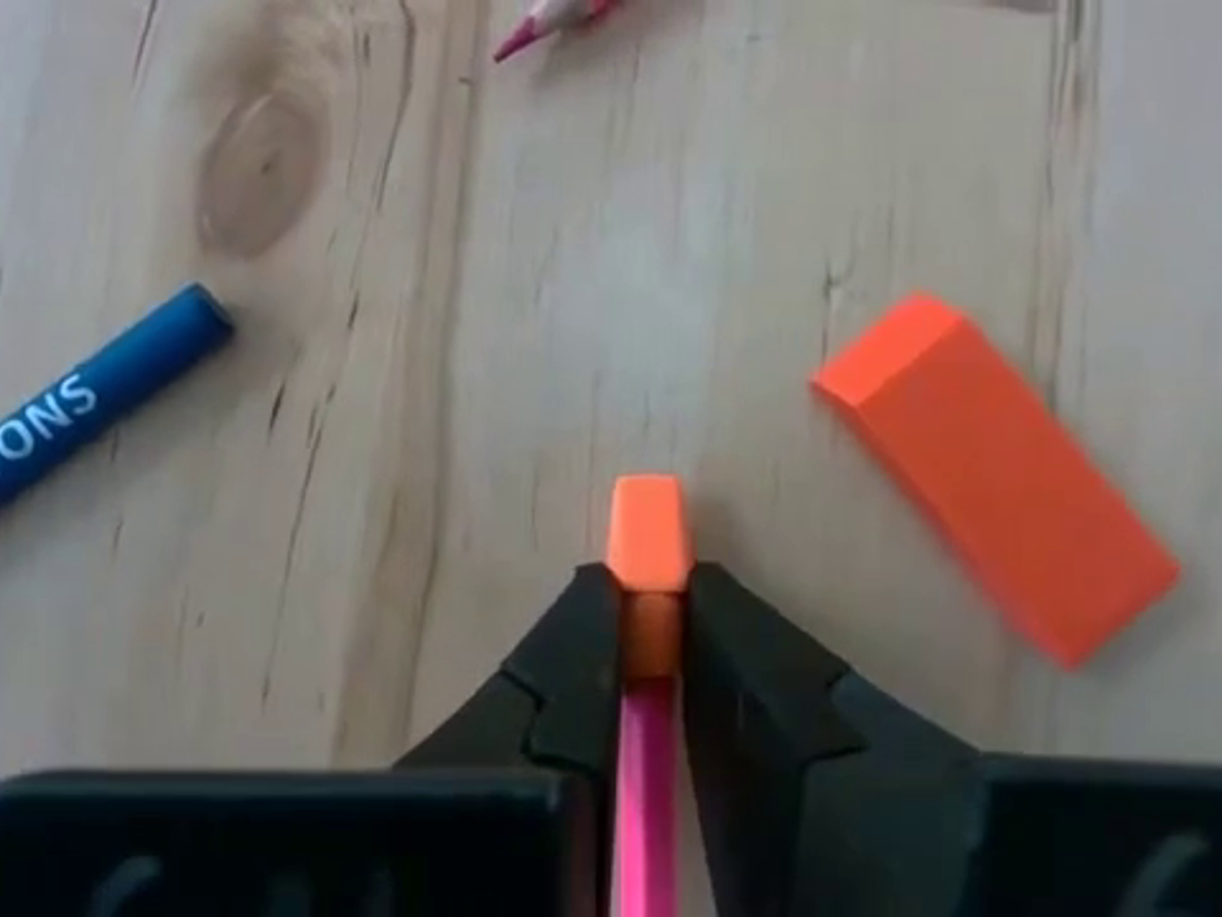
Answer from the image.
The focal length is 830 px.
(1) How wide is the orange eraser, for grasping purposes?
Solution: About 1.9 centimetres
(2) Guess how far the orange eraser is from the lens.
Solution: About 9.3 centimetres
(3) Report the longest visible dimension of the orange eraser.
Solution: About 4.4 centimetres
